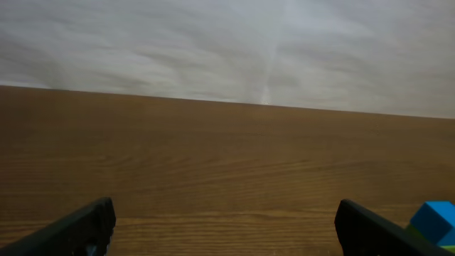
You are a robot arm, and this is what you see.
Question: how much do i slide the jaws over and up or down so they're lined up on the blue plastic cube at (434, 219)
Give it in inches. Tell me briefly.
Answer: Go 7.5 inches to the right and 3.7 inches down.

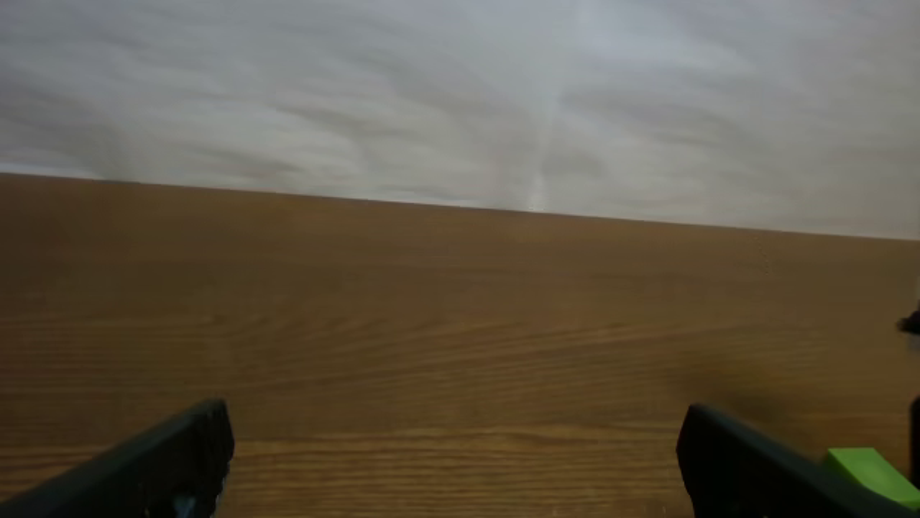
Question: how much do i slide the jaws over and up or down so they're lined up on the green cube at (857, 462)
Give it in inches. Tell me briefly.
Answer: Go 11.2 inches to the right and 8.2 inches down.

